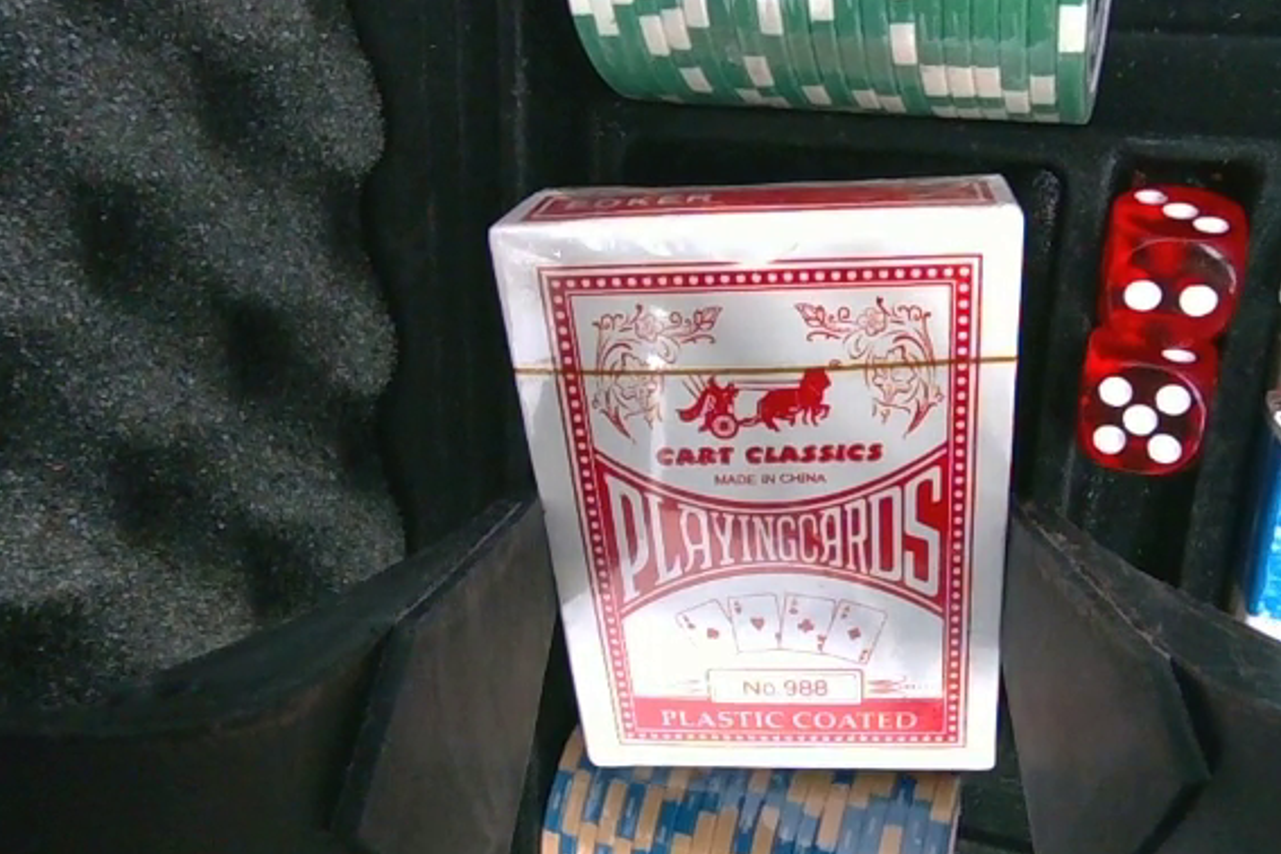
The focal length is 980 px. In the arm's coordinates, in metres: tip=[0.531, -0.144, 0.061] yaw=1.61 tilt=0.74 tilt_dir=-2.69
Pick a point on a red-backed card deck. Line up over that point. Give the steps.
Red-backed card deck: pixel (764, 330)
Going straight down, the gripper lands at: (767, 508)
Error right in the picture ≈ 0.009 m
Error up in the picture ≈ 0.032 m
Picture right, in the arm's axes = (cos(yaw), sin(yaw)) = (cos(1.61), sin(1.61)) = (-0.039, 0.999)
Picture up, in the arm's axes = (-sin(yaw), cos(yaw)) = (-0.999, -0.039)
Move = error right × picture right + error up × picture up = 0.009 × (-0.039, 0.999) + 0.032 × (-0.999, -0.039) = (-0.032, 0.008) m
Goal = tip + move = (0.531, -0.144) + (-0.032, 0.008) = (0.499, -0.136) m
Distance to move = √((-0.032)² + 0.008²) = 0.033 m
Already lined up (within 0.02 m)? 0.033 ≥ 0.02, so no
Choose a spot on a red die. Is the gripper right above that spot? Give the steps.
Red die: pixel (1144, 385)
Going straight down, the gripper lands at: (767, 508)
Error right in the picture ≈ 0.053 m
Error up in the picture ≈ 0.021 m
Picture right, in the arm's axes = (cos(yaw), sin(yaw)) = (cos(1.61), sin(1.61)) = (-0.039, 0.999)
Picture up, in the arm's axes = (-sin(yaw), cos(yaw)) = (-0.999, -0.039)
Move = error right × picture right + error up × picture up = 0.053 × (-0.039, 0.999) + 0.021 × (-0.999, -0.039) = (-0.023, 0.052) m
Goal = tip + move = (0.531, -0.144) + (-0.023, 0.052) = (0.508, -0.092) m
Distance to move = √((-0.023)² + 0.052²) = 0.057 m
Lined up (within 0.02 m)? 0.057 ≥ 0.02, so no
